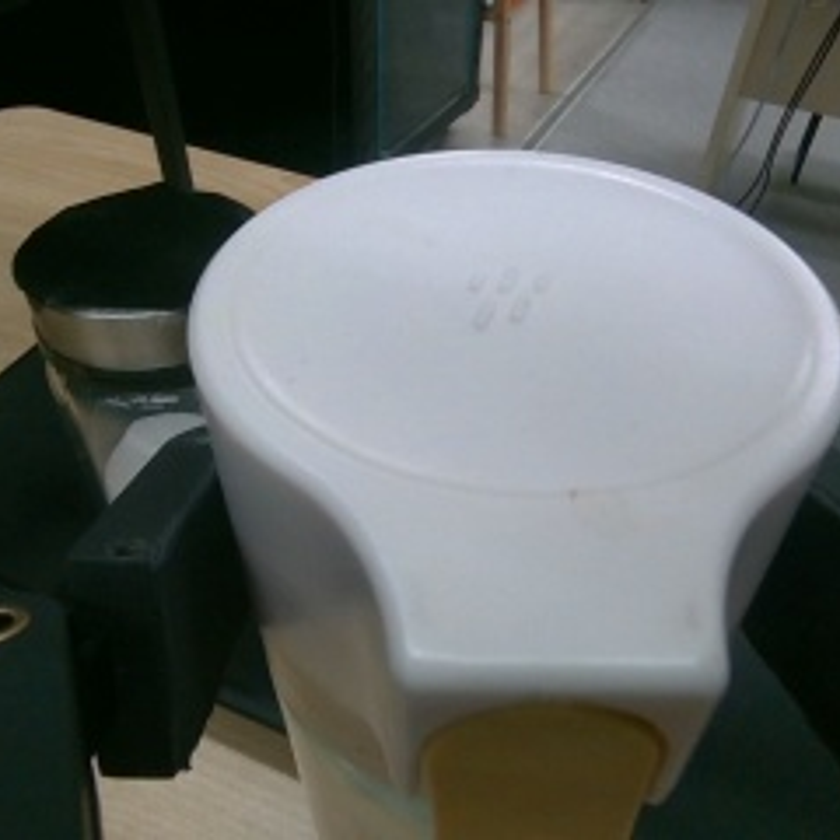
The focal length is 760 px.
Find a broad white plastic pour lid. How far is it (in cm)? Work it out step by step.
Pixel: (519, 348)
Edges: (223, 465), (808, 473)
Span in the image = sqrt((808 - 223)^2 + (473 - 465)^2) = 585 px
Physical span ≈ 4.0 cm
Depth = focal length * physical span / span in the image = 760 * 4.0 / 585 = 5.2 cm
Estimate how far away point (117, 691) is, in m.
0.065
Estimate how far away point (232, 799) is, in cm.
19.7
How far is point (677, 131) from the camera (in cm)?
196.5
